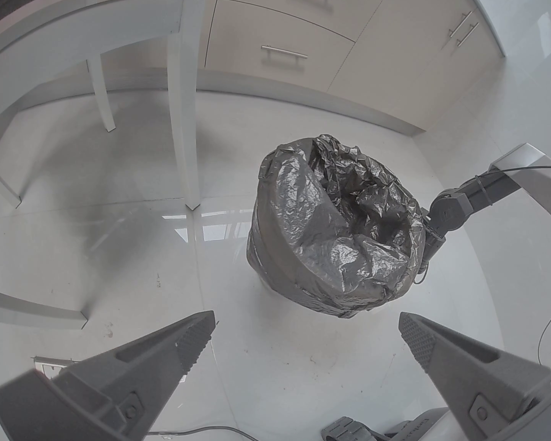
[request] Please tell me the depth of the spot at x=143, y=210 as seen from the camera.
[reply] 40.3 cm.
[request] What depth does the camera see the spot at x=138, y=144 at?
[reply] 46.7 cm.
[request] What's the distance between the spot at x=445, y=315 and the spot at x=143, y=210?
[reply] 96.8 cm.
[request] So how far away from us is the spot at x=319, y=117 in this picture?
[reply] 77.7 cm.
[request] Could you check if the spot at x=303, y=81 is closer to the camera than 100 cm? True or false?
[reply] True.
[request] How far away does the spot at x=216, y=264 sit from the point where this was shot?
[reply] 40.0 cm.
